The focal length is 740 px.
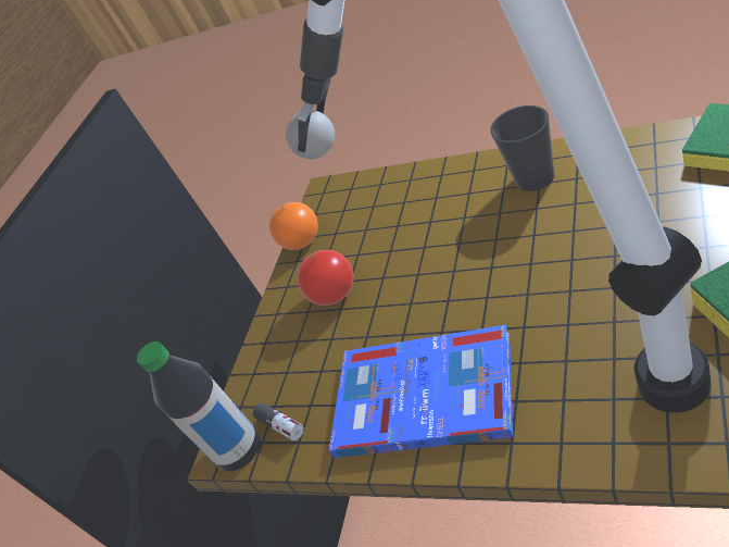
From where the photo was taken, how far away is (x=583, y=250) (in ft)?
2.99

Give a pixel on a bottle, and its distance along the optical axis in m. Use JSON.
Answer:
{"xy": [200, 408], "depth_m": 0.808}

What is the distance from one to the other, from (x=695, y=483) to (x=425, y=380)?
299mm

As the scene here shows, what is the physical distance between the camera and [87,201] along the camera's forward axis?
44.85 inches

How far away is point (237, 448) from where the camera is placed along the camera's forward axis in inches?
33.94

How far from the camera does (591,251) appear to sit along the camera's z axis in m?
0.91

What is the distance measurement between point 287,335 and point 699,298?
514mm

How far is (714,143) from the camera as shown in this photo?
35.94 inches

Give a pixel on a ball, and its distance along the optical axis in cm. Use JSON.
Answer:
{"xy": [315, 136], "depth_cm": 98.8}

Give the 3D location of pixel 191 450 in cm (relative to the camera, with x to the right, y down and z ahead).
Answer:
(-30.1, 30.9, 130.8)

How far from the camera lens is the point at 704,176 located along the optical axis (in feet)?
3.01

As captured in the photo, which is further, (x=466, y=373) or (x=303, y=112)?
(x=303, y=112)

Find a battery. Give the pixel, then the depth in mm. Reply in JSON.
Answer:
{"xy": [278, 421], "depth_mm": 880}

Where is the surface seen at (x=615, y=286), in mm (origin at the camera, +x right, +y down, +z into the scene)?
(217, 11, 640)

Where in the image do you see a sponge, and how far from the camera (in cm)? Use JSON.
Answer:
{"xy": [721, 136], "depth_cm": 91.6}

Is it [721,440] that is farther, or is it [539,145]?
[539,145]

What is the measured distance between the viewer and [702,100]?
233.1cm

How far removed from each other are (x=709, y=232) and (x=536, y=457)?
34.4 cm

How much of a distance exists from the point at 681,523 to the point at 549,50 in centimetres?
128.1

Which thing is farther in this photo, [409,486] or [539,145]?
[539,145]

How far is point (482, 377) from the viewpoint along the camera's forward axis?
819 mm
